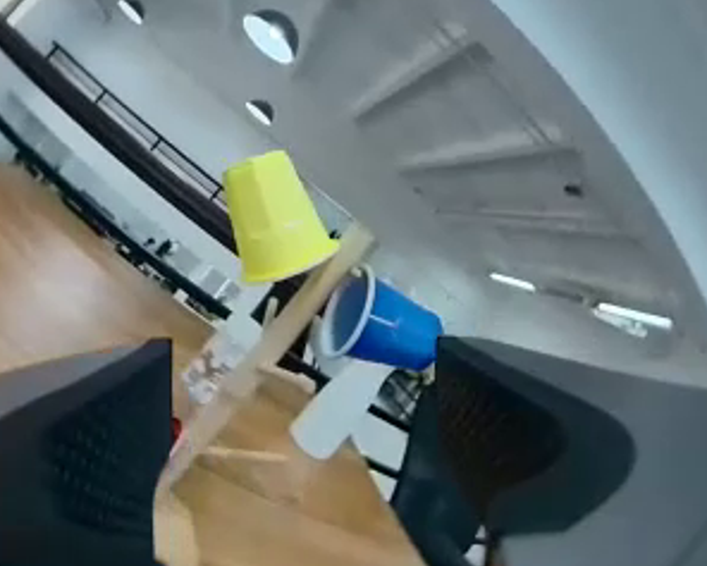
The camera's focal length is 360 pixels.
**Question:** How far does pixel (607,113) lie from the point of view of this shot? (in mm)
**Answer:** 1257 mm.

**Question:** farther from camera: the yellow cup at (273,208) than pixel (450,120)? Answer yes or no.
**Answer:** No.

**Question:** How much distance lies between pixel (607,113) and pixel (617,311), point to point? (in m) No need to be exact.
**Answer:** 5.02 m.

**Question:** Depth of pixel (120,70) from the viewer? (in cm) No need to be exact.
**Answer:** 484 cm.

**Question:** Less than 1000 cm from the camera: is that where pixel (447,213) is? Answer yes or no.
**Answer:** Yes.

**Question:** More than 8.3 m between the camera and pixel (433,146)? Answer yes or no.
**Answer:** No.

